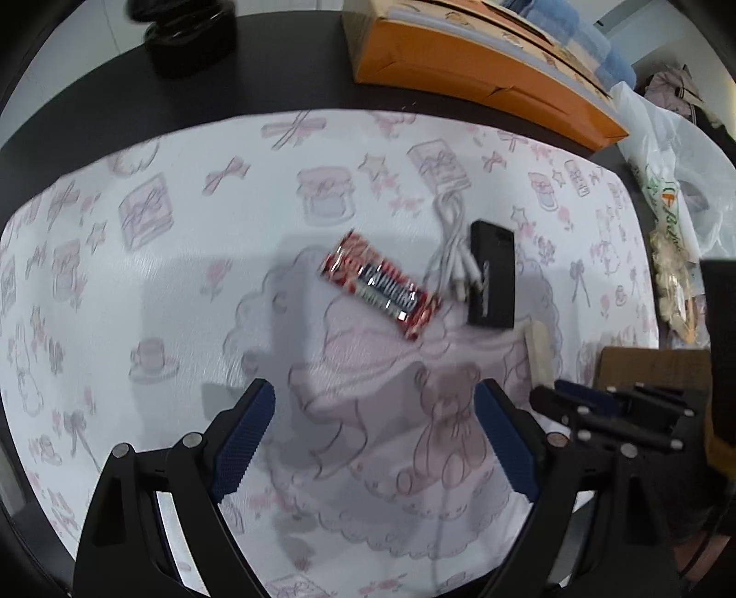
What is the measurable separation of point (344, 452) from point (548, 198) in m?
0.242

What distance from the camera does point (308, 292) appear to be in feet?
0.453

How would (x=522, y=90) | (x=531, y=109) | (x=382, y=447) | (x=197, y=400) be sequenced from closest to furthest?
(x=197, y=400)
(x=382, y=447)
(x=522, y=90)
(x=531, y=109)

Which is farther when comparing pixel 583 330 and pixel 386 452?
pixel 583 330

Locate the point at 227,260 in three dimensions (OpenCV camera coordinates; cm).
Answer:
(-7.4, -2.2, 12.8)

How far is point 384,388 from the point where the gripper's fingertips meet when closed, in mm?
17

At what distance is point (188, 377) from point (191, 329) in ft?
0.081

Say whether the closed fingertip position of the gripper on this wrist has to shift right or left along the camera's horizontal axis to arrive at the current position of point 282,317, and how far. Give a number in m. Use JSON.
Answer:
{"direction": "left", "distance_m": 0.044}

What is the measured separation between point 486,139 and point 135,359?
279 mm

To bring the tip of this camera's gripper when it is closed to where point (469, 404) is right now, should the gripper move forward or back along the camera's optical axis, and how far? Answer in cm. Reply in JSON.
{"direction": "forward", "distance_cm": 2.6}

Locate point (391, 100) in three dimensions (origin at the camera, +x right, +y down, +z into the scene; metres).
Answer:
(0.013, -0.145, 0.164)

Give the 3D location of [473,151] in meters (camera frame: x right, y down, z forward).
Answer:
(0.073, -0.112, 0.177)

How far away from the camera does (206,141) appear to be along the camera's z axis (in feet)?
0.423

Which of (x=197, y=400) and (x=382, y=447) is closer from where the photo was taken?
(x=197, y=400)

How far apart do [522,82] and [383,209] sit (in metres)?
0.170

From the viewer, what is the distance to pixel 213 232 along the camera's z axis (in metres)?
0.127

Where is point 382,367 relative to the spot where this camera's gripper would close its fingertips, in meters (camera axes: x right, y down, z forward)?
(0.005, -0.002, 0.014)

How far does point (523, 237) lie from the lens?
0.180 meters

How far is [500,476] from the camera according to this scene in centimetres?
15.9

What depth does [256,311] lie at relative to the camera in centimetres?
13.0

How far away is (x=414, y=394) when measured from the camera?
148 mm

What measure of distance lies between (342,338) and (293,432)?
55 millimetres

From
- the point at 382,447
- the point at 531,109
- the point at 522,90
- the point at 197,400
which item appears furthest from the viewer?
the point at 531,109

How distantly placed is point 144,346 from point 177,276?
0.042 m

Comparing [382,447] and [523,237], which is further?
[523,237]

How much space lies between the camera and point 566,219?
0.200m

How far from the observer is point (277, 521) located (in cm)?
11.9
